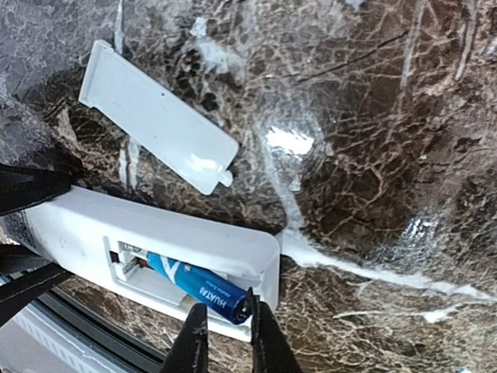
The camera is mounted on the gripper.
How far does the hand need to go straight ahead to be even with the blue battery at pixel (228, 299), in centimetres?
Approx. 0.6 cm.
